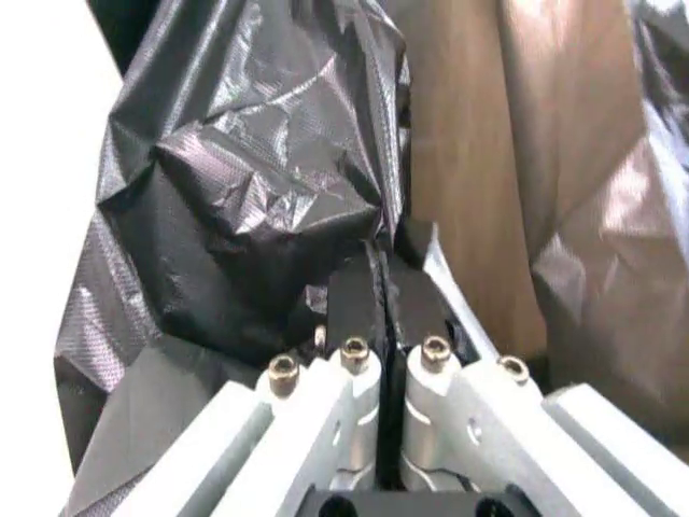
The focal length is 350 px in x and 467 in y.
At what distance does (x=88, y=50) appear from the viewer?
17.9cm

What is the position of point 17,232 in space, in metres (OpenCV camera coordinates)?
(-0.187, -0.014, 0.194)

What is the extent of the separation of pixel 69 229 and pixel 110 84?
73 millimetres

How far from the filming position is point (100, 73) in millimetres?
187

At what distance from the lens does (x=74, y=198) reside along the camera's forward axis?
20.5 centimetres

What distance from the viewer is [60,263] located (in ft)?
0.706

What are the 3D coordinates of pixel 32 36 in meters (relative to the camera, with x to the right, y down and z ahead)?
(-0.151, -0.083, 0.164)

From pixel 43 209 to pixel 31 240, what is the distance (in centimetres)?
1.7

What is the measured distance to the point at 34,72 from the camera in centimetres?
17.0

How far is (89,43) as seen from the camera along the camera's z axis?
0.178 m

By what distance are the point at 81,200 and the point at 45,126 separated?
0.121 ft

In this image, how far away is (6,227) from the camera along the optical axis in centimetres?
19.0

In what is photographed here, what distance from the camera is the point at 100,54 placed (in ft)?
0.601

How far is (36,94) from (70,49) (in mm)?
25

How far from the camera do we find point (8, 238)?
0.192 meters

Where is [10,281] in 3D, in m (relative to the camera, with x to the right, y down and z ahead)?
(-0.199, 0.008, 0.202)
